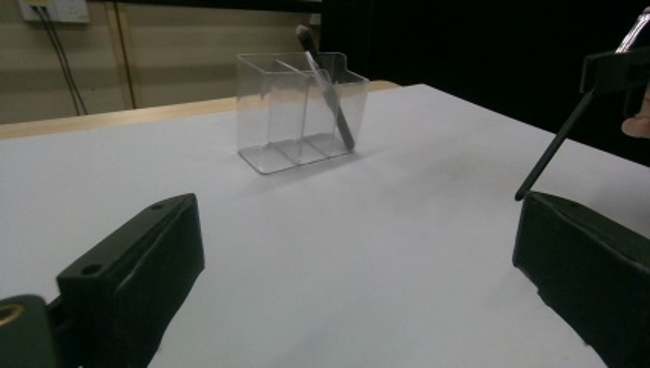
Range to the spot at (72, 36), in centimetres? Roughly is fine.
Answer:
113 cm from the camera.
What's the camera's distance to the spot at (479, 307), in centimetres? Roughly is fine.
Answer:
It's 22 cm away.
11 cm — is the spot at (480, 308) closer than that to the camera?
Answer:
no
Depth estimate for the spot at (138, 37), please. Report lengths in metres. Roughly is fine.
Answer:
I'd say 1.26 m.
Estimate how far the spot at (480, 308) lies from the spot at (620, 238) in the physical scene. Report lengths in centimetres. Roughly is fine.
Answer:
It's about 18 cm.
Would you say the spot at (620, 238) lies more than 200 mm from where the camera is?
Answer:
no
